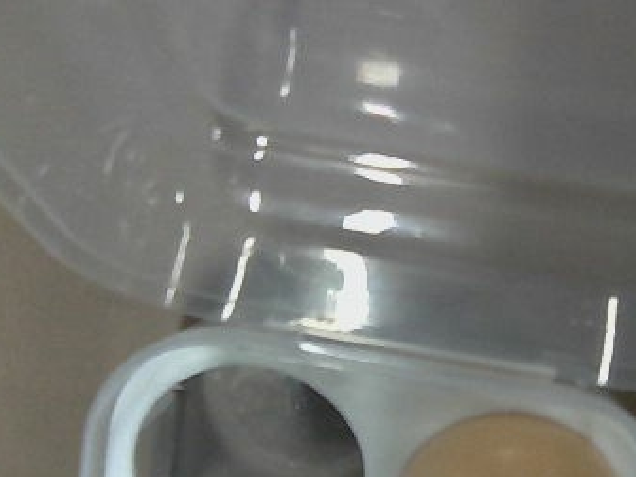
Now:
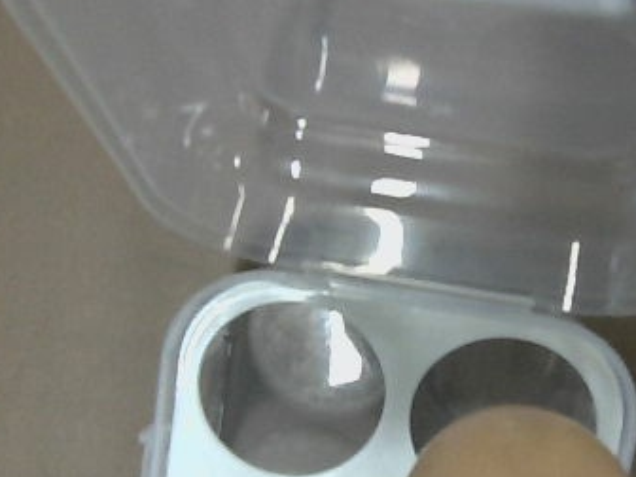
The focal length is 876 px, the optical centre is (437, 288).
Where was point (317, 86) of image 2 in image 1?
[283, 91]
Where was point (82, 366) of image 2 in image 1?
[6, 421]
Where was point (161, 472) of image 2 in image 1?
out of view
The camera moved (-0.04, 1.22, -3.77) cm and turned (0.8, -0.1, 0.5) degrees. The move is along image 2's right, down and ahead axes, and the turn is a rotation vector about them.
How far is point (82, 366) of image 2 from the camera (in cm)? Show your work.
Same point in image 1: (6, 421)
Lens distortion: small
Corrected for the turn = (6, 421) rotated by (-0.8, 0.1, -0.5) degrees = (8, 437)
Shift in x = 8 - 82 = -74 px
Pixels from centre = 8 - 437 = -429 px
Depth = (focal length * move right - pixels from centre * move ahead) / shift = (876 * (-0.04) - (-429) * (-3.77)) / (-74) = (-35.04 - 1617.33) / (-74) = -1652.37 / (-74) = 22.3 cm
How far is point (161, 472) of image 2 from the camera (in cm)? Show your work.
Same point in image 1: out of view, so can't triangulate
Depth ≈ 19.3 cm
